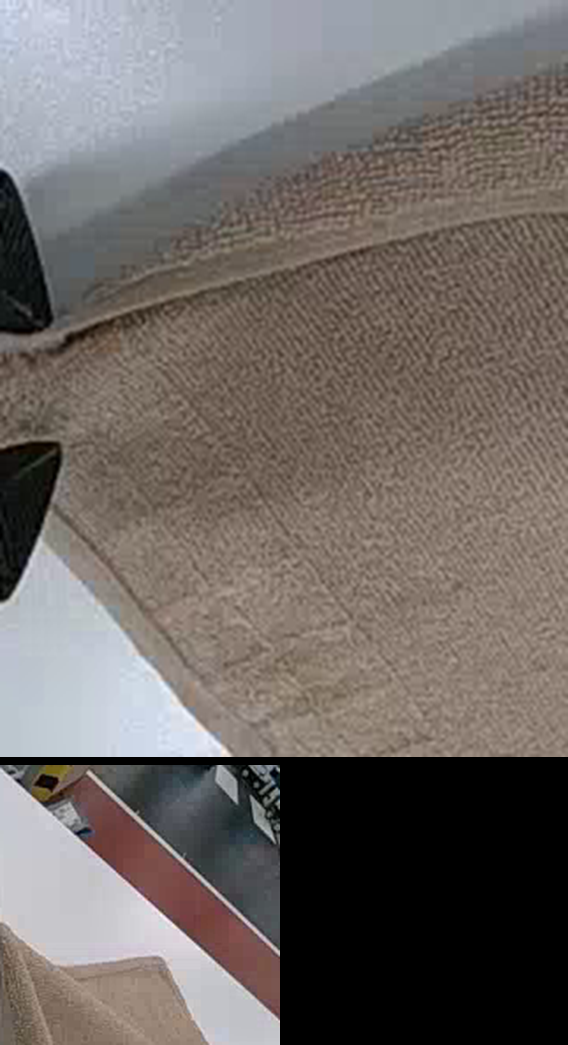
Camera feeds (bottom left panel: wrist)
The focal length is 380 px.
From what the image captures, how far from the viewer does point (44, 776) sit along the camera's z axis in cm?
206.7

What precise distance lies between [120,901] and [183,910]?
6.987 feet

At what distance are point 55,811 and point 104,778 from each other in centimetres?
127.8

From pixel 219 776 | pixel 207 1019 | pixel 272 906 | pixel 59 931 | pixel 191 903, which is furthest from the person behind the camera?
pixel 219 776

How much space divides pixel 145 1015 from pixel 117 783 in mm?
3113

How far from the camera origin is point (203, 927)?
2621mm

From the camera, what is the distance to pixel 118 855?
2443 mm

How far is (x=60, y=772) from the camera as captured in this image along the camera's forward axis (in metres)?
2.06

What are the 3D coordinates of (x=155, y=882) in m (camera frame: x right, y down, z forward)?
(0.102, -0.150, 2.571)

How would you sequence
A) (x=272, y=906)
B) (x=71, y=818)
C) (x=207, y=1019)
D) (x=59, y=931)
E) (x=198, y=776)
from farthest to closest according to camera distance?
(x=198, y=776) → (x=272, y=906) → (x=71, y=818) → (x=207, y=1019) → (x=59, y=931)

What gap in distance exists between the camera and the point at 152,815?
335.0 centimetres

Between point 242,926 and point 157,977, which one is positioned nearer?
point 157,977

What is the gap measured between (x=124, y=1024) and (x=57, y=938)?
0.339ft

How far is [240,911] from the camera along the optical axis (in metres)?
3.34

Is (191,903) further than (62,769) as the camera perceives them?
Yes

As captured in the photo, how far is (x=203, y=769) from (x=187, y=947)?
638.6cm

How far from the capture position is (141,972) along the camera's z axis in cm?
40.0

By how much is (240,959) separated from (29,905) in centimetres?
251.6

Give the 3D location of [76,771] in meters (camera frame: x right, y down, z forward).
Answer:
(-0.391, -0.817, 2.366)

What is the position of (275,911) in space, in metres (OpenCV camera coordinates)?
(1.422, 0.079, 4.076)

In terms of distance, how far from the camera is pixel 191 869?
315.5 centimetres

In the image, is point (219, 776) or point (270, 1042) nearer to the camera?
point (270, 1042)

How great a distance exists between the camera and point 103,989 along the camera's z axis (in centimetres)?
34.8
